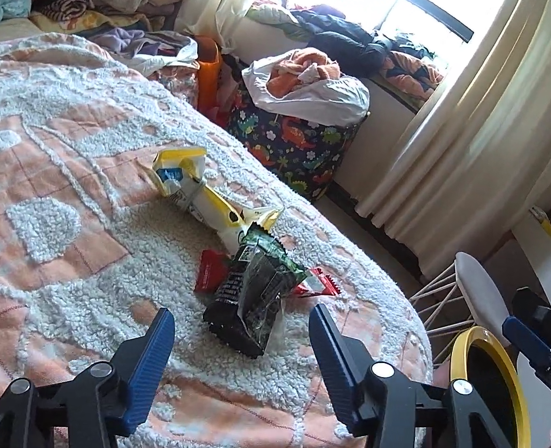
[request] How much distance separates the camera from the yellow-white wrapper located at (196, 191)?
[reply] 20.5 cm.
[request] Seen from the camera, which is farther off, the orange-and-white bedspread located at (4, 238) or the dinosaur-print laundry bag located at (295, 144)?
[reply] The dinosaur-print laundry bag.
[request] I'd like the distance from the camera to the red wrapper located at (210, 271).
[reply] 18.2 cm.
